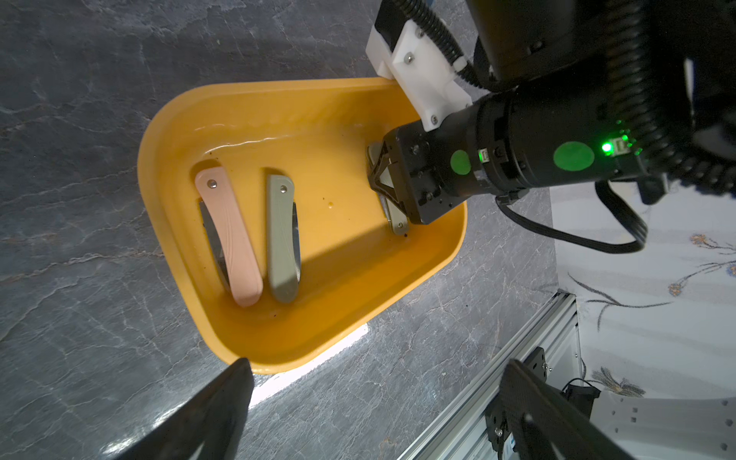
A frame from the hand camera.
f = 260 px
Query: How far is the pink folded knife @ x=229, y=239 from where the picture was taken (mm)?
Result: 190 mm
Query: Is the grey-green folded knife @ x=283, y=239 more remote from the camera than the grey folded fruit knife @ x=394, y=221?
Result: Nope
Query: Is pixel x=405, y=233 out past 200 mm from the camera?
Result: Yep
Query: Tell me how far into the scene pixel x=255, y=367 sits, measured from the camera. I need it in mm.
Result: 150 mm
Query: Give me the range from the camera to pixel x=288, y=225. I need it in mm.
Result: 215 mm
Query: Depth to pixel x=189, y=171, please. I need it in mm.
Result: 181 mm
